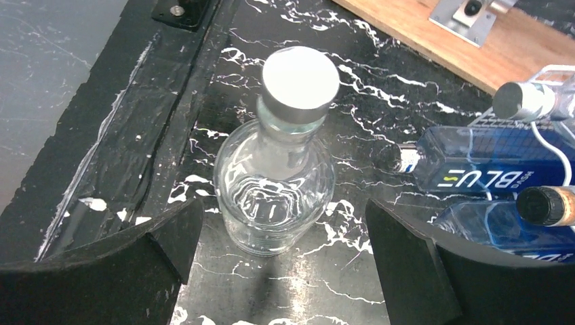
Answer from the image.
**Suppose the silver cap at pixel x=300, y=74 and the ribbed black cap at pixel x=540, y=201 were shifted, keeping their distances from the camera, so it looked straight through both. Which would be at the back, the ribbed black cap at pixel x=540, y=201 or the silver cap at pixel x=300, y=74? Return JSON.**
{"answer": "the ribbed black cap"}

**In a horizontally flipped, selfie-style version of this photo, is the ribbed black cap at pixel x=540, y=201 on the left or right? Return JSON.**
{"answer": "left"}

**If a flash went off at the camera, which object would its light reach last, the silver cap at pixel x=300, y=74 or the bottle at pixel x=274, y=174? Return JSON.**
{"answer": "the bottle"}

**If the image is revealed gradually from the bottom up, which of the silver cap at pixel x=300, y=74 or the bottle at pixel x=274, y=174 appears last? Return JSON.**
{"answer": "the silver cap"}

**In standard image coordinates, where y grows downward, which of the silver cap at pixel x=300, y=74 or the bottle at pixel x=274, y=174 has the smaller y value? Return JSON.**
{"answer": "the silver cap"}

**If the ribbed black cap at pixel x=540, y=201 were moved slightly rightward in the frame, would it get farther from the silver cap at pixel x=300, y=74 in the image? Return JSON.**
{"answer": "yes"}

